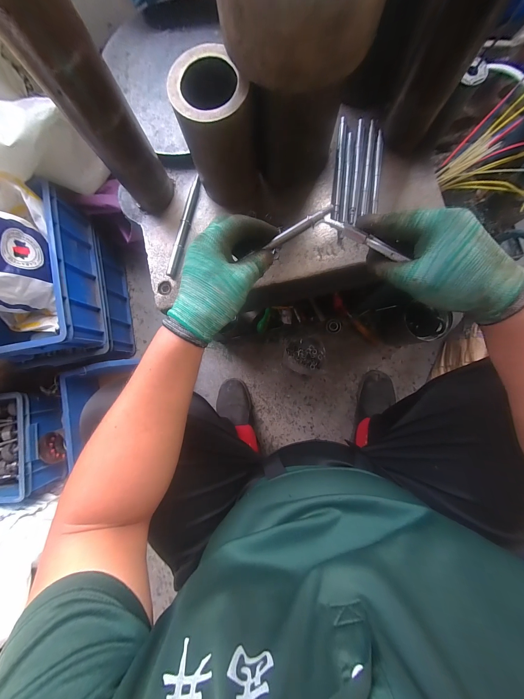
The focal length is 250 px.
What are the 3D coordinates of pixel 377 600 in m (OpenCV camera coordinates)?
(0.091, 0.198, 0.195)

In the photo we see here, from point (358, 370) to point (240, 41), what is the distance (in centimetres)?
74.6

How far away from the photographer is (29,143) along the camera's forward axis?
507 millimetres

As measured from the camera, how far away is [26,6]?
176mm

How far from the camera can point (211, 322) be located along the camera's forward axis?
26.0 centimetres

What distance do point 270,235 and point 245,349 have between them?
0.549 meters

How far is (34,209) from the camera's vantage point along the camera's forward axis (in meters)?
0.571

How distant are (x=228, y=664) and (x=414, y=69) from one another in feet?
1.982

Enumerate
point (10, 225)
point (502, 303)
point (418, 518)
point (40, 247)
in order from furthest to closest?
point (40, 247), point (10, 225), point (418, 518), point (502, 303)

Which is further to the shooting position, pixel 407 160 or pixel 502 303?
pixel 407 160

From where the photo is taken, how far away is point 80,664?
6.69 inches

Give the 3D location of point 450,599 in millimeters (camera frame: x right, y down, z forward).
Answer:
(144, 190, 189)

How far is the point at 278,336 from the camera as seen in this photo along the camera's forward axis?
805 millimetres

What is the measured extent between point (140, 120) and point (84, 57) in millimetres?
196

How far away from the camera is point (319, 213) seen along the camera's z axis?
10.34 inches

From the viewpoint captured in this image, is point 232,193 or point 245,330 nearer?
point 232,193

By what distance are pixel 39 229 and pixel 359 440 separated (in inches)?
38.53

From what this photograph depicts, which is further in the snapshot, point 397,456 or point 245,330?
point 245,330

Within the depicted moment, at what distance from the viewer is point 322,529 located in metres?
0.271

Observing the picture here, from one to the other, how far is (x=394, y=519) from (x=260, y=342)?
0.601m

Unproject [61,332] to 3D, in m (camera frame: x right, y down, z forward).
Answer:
(-0.447, -0.037, 0.551)

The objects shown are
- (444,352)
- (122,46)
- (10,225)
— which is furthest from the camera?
(444,352)

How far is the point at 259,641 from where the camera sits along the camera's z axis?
178 mm
